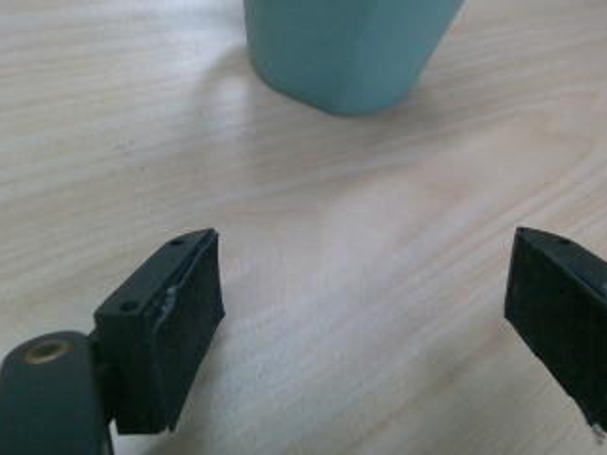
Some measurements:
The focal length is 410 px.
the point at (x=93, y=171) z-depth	133 millimetres
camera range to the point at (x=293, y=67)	148 millimetres
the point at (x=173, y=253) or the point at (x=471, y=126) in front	The point at (x=173, y=253)
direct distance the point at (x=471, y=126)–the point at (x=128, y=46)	142 millimetres
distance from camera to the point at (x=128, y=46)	163 millimetres
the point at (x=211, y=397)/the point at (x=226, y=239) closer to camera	The point at (x=211, y=397)
